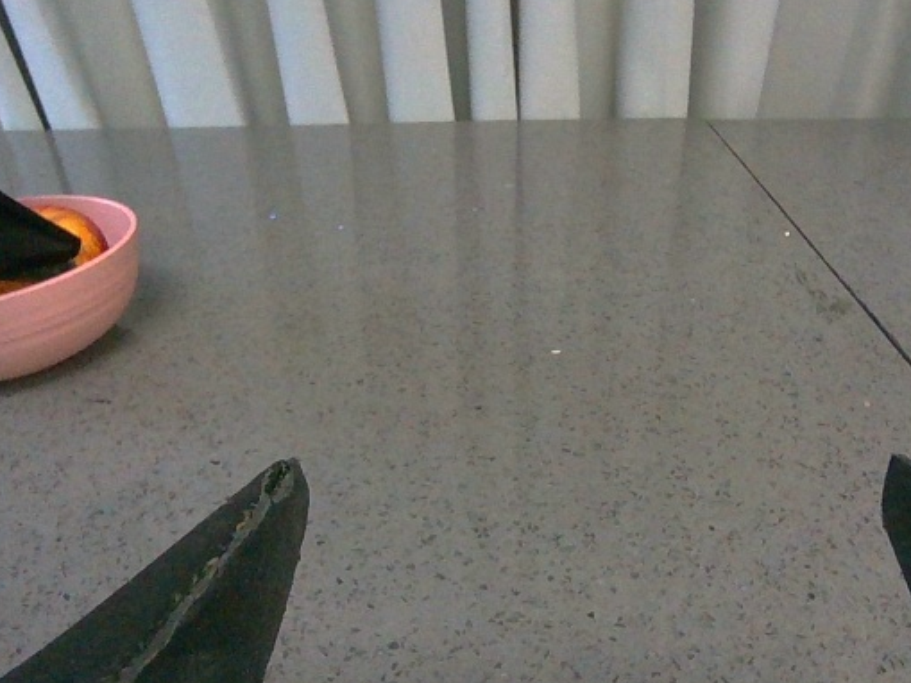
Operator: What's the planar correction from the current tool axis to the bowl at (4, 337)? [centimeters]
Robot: Shift 22.8 cm to the left and 9.1 cm down.
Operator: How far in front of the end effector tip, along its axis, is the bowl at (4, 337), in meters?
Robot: Close to 0.181 m.
